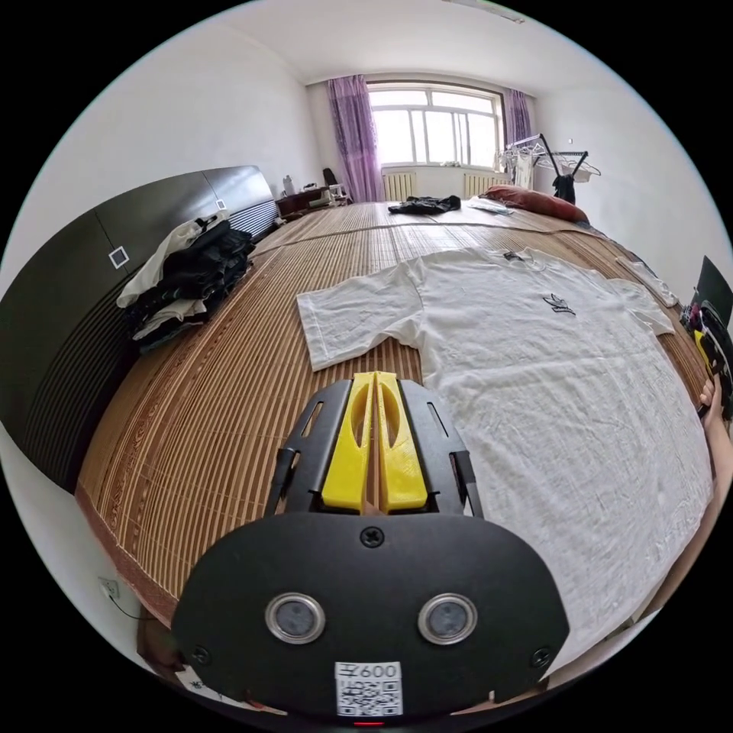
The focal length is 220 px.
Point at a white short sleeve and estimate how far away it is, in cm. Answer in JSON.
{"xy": [350, 319], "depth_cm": 40.3}
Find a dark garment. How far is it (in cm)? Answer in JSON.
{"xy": [426, 205], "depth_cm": 98.7}
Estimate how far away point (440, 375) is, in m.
0.290
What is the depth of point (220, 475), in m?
0.225
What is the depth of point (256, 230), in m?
1.394
